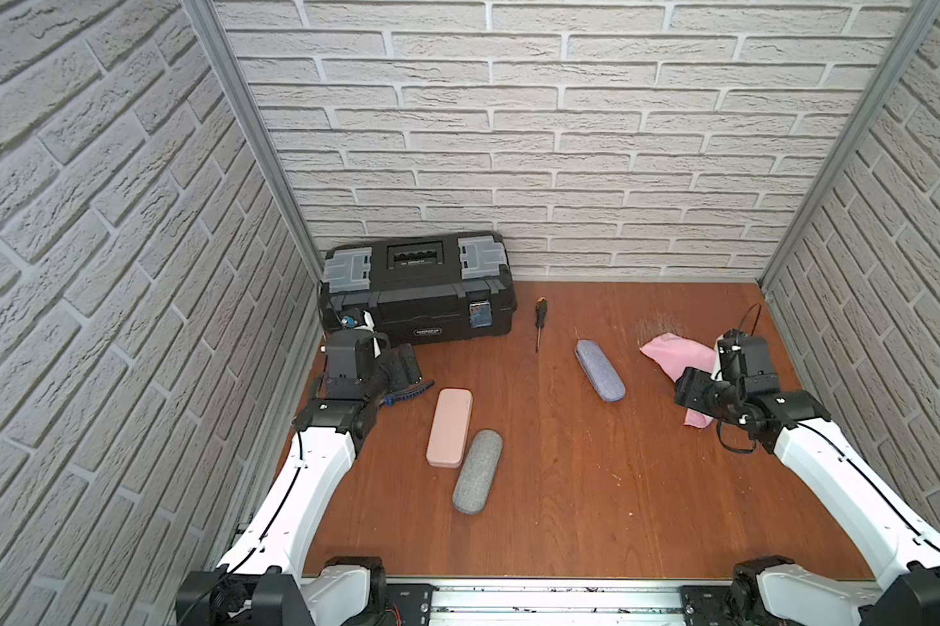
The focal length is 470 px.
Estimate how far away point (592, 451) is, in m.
0.94
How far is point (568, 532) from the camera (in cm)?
83.9
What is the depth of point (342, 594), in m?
0.57
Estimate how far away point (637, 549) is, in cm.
82.0
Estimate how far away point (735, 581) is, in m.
0.68
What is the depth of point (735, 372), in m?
0.65
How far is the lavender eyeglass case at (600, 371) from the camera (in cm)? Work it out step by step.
Edges: (580, 340), (619, 402)
Actual size ~ 16.3 cm
Apparent size = sqrt((619 - 580)**2 + (402 - 340)**2) = 73 px
Distance = focal length * actual size / apparent size = 470 * 16.3 / 73 = 104.9 cm
